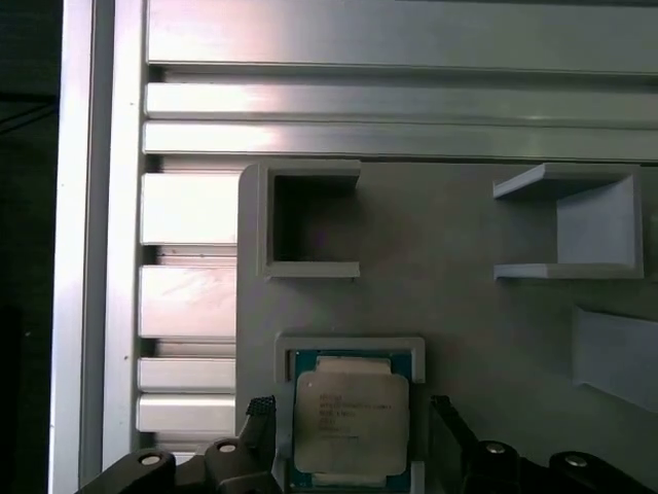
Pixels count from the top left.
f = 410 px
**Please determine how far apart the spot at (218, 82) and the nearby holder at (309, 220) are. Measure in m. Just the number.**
0.076

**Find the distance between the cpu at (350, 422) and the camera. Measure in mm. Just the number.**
152

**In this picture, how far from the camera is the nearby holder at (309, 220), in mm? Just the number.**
171

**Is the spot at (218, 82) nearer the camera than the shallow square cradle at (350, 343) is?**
no

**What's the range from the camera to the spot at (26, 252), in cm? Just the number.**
101.0

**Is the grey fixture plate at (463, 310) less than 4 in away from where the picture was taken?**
no

